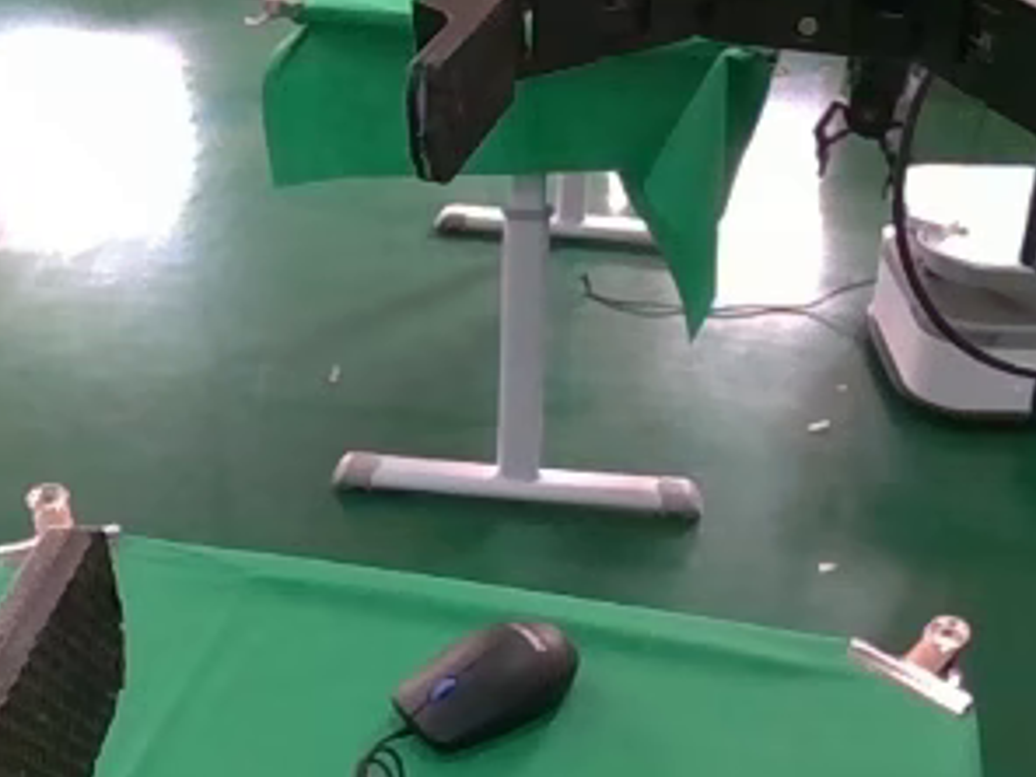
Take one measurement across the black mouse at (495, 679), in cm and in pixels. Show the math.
Physical size ≈ 10.1 cm
Endpoints: (408, 723), (571, 642)
Size in pixels = √((571 - 408)² + (723 - 642)²) = 182 px
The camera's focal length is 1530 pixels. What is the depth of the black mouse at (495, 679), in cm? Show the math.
Depth = focal length · physical size / size in pixels = 1530 · 10.1 / 182 = 84.9 cm
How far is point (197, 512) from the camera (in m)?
2.178
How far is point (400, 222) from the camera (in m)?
3.058
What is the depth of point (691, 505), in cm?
221.9
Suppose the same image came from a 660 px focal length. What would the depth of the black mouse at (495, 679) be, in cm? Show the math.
Depth = focal length · physical size / size in pixels = 660 · 10.1 / 182 = 36.6 cm
